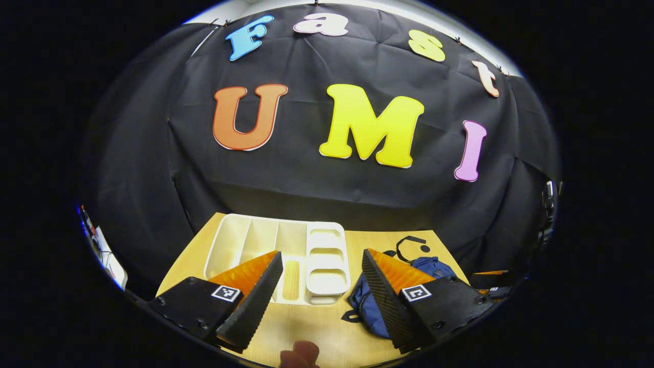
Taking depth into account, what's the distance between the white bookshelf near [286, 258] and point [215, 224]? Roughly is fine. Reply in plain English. Just about 37 centimetres.
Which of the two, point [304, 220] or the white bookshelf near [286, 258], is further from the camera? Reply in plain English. Point [304, 220] is the more distant one.
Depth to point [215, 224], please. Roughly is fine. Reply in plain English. Around 56 centimetres.
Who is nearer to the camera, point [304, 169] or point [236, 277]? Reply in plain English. Point [236, 277] is closer to the camera.
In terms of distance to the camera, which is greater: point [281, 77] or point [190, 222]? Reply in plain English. Point [190, 222].
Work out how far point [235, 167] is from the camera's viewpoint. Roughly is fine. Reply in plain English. The camera is 53 centimetres from point [235, 167].
